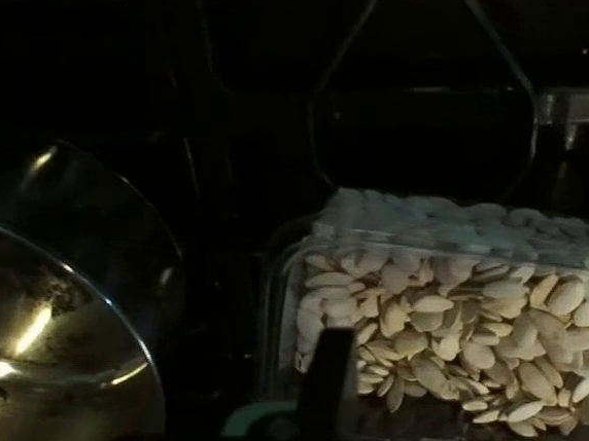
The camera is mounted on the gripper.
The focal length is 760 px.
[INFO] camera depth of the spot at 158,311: 33.7 centimeters
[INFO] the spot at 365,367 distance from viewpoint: 37.7 centimeters
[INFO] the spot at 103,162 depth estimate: 37.9 centimeters
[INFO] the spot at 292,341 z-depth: 37.0 centimeters
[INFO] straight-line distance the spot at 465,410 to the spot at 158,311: 15.9 centimeters
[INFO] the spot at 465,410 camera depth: 37.2 centimeters
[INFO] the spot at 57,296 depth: 42.0 centimeters
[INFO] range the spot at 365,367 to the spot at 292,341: 4.0 centimeters
